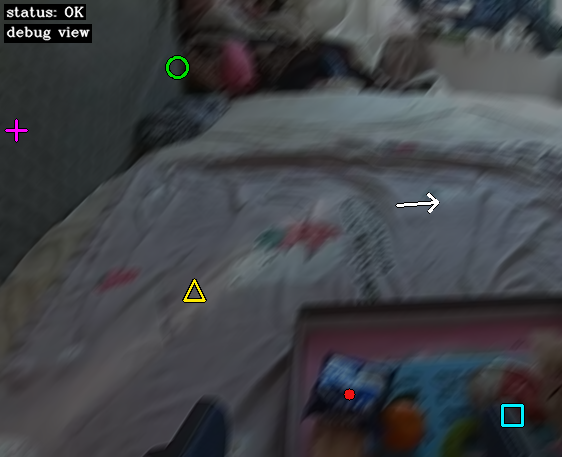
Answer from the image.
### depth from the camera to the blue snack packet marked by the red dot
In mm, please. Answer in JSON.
{"estimate_mm": 307}

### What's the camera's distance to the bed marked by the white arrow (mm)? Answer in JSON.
{"estimate_mm": 673}

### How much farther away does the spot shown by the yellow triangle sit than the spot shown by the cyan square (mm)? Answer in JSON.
{"estimate_mm": 449}

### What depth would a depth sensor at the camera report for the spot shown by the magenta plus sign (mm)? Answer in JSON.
{"estimate_mm": 774}

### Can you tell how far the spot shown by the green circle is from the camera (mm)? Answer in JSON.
{"estimate_mm": 1614}

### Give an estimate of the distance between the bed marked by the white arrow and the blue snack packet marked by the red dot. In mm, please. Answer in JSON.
{"estimate_mm": 450}

